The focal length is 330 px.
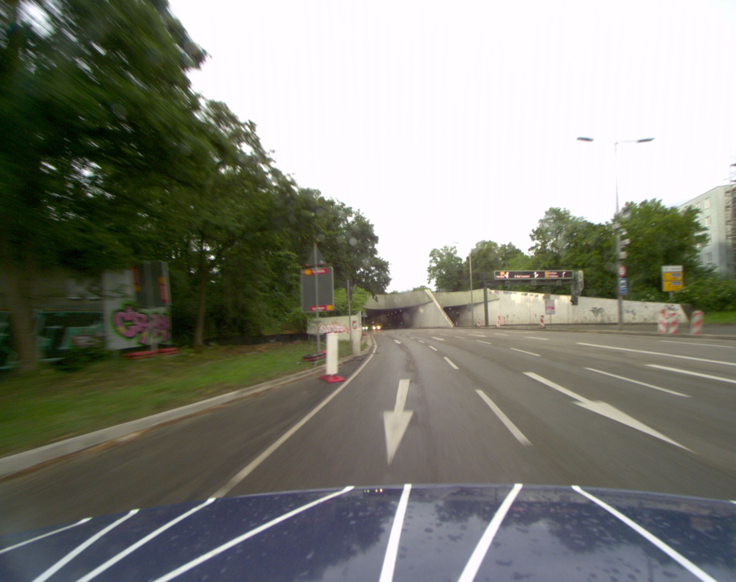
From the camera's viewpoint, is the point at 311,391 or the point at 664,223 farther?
the point at 664,223

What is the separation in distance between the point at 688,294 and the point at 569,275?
1293cm

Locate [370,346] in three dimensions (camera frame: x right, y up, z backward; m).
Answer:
(0.29, -3.49, -20.35)

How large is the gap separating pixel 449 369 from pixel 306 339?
1496 centimetres

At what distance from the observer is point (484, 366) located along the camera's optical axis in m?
9.47

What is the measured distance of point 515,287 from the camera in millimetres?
59045

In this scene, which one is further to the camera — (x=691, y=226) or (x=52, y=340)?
(x=691, y=226)

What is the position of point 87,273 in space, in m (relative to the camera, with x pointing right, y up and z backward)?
(-11.46, 0.60, -15.33)

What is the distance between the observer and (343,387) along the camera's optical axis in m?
8.44

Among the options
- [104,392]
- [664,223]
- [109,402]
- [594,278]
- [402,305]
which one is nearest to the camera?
[109,402]

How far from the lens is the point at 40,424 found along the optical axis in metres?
5.32

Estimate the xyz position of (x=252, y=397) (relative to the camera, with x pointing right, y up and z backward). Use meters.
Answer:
(-2.48, -2.37, -7.40)

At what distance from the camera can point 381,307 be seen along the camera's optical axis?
79784mm

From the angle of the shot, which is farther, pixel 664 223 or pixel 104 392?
pixel 664 223

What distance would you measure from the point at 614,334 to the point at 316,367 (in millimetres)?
15573

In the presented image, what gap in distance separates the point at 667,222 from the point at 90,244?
4391 centimetres

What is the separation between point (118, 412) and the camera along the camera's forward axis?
20.1 feet

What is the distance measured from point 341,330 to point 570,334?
14773mm

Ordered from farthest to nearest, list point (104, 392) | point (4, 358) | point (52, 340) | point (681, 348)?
point (52, 340) → point (4, 358) → point (681, 348) → point (104, 392)

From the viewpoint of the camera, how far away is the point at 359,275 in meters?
65.7

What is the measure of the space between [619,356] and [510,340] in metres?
8.00

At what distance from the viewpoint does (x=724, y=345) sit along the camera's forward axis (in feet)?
31.4

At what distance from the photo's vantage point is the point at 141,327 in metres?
16.6
